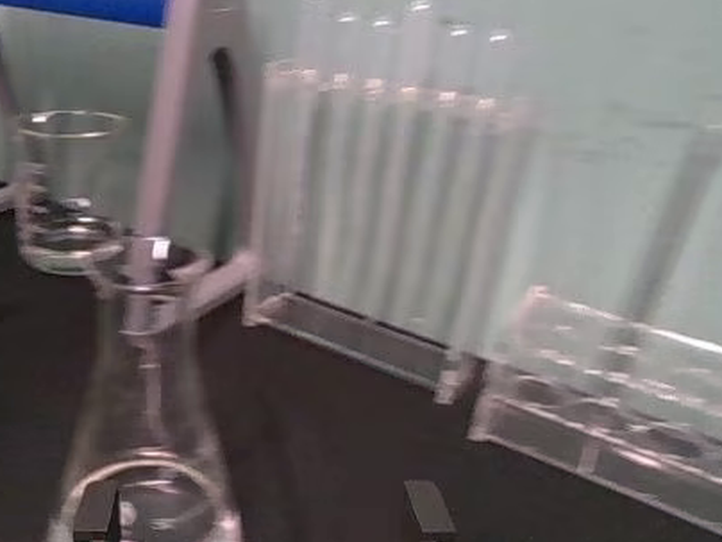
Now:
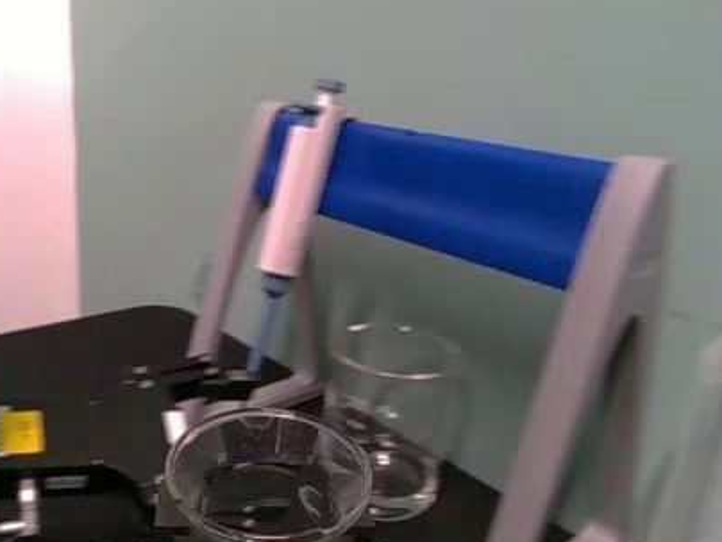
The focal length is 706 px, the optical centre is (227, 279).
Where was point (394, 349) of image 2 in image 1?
[78, 132]
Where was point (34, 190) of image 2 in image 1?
out of view
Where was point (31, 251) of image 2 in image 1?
out of view
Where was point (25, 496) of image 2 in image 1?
out of view
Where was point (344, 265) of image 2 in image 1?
[42, 73]
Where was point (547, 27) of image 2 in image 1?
out of view
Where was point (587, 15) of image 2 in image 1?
out of view
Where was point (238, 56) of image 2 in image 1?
out of view
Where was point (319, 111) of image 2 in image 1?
out of view
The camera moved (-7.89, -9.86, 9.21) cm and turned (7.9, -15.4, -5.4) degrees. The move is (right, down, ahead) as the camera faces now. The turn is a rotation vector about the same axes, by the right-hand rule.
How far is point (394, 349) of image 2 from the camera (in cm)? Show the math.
Match in image 1: (78, 132)
Lens distortion: small
With the camera's turn undone = (78, 132) rotated by (-7.9, 15.4, 5.4) degrees = (280, 229)
Parallax in y = 229 - 349 = -120 px
Pixels from centre = 229 - 279 = -50 px
Depth = (focal length * move down - pixels from centre * move ahead) / parallax = (706 * (-9.86) - (-50) * 9.21) / (-120) = (-6961.16 - (-460.5)) / (-120) = -6500.66 / (-120) = 54.2 cm
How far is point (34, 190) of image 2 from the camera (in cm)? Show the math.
Match in image 1: out of view, so can't triangulate
Depth by eye: about 102.7 cm
